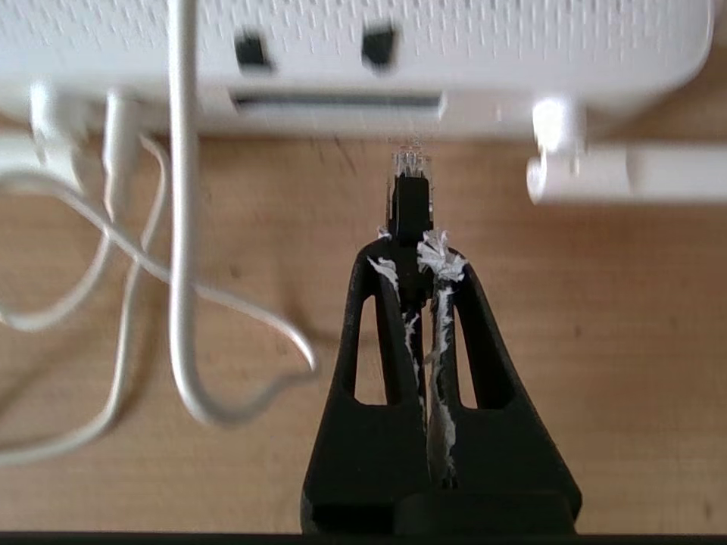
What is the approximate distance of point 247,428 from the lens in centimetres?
14.9

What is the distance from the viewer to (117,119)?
0.133 m

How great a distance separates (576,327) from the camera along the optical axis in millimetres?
153

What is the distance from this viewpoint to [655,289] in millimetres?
154

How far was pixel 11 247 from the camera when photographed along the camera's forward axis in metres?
0.156

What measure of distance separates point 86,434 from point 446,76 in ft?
0.477

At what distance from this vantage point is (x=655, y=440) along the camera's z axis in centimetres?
14.7

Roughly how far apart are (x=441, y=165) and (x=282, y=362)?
8.1 centimetres

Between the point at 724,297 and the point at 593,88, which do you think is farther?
the point at 724,297

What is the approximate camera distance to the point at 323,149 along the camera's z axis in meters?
0.161

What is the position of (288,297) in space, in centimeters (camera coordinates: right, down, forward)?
(-2.3, 0.8, 15.5)

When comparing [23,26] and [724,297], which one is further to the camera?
[724,297]

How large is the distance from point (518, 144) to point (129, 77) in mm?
116

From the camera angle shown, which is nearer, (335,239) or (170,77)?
(170,77)

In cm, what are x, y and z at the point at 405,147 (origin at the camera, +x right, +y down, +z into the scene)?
(1.4, -4.1, 16.1)

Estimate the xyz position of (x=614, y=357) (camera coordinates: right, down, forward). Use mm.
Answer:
(78, 27, 151)

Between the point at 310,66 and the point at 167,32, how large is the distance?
0.037 meters

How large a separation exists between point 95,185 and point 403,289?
92mm

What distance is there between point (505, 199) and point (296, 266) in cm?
7.1

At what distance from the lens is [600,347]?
15.2 centimetres

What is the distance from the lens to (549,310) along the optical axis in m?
0.153
